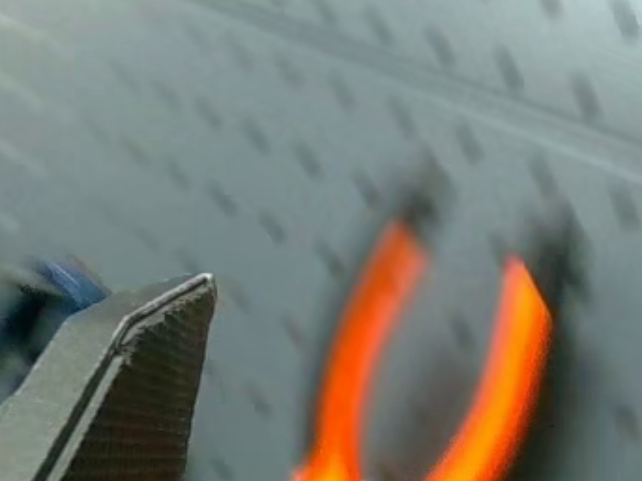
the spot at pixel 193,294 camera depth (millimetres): 98
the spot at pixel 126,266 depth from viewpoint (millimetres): 276
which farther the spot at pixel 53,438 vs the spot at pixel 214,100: spot at pixel 214,100
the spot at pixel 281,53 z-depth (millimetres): 264
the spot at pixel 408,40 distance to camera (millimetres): 237
